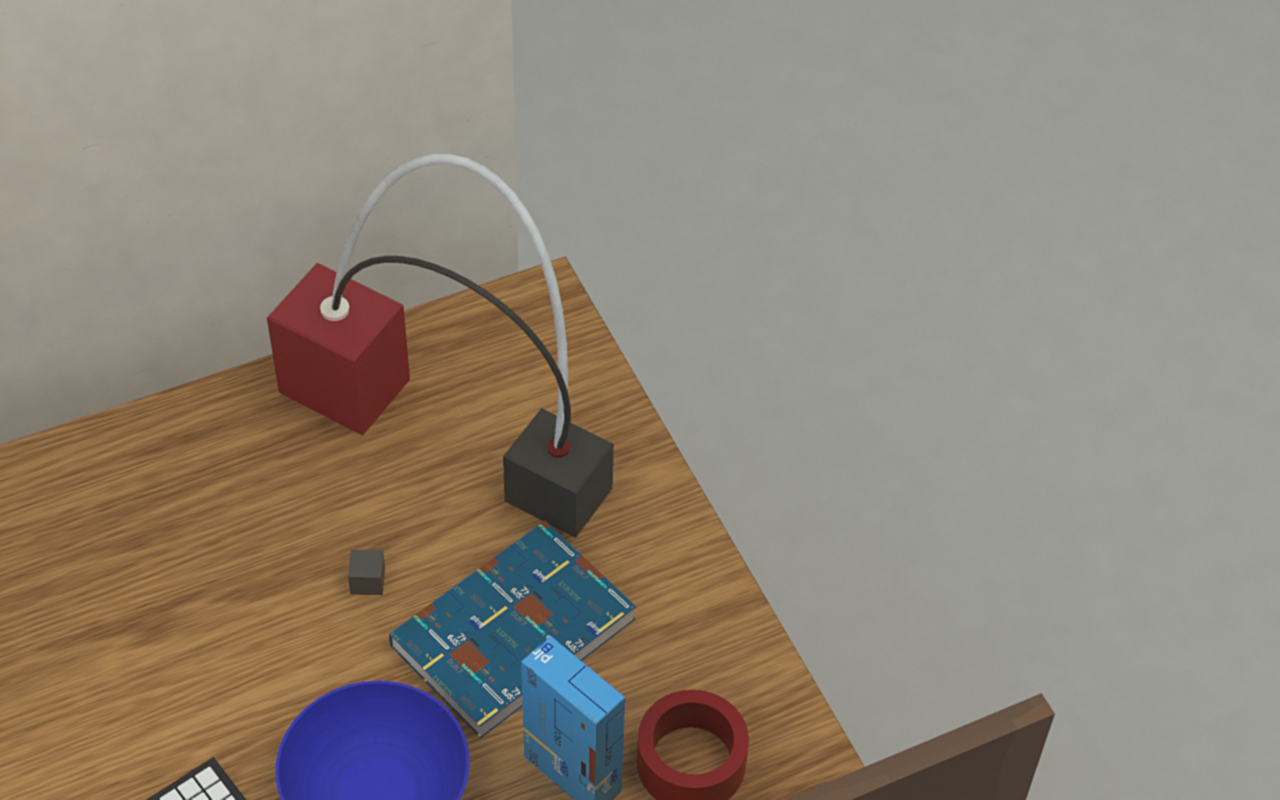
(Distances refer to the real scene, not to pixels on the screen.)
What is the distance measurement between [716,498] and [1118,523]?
54.9 centimetres

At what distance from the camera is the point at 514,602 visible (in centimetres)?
225.9

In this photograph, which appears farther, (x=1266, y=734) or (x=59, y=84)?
(x=1266, y=734)

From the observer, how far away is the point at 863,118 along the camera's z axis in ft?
11.775

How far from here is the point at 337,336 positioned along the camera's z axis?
7.618 feet

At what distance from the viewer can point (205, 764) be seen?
2.153m

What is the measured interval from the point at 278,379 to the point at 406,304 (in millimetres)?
388

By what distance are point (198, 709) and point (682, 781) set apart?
18.67 inches

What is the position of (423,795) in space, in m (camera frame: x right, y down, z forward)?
(-0.202, 0.370, 2.149)

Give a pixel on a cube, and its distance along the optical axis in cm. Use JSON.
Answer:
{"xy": [366, 572], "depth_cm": 226.6}

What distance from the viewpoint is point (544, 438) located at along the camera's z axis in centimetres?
230.8

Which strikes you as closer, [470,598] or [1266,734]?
[470,598]

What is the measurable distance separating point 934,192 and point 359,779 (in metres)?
1.658

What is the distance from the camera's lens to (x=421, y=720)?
7.115 ft

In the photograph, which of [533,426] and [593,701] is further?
[533,426]

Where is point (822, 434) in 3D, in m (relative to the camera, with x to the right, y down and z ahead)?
(0.255, 0.048, 3.213)

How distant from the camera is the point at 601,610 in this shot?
2256mm

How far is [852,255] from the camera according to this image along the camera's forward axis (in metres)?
3.416
